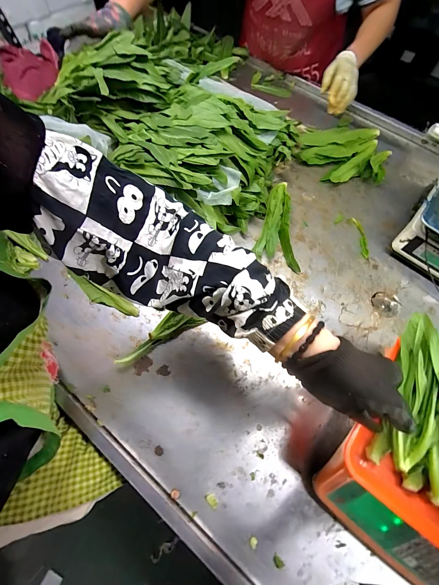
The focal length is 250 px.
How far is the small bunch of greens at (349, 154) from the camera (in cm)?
69.1
